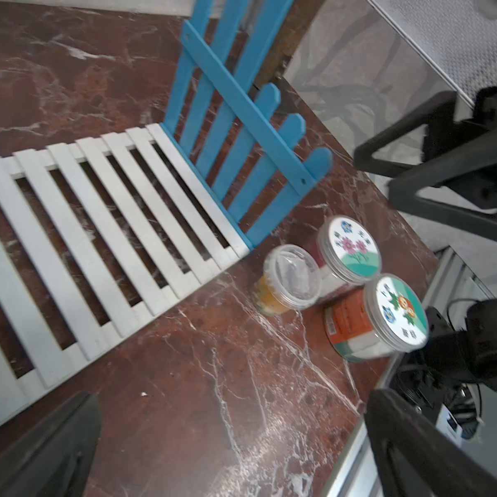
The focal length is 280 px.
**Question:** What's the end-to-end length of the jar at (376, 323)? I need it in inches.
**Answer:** I'd guess 4.5 inches.

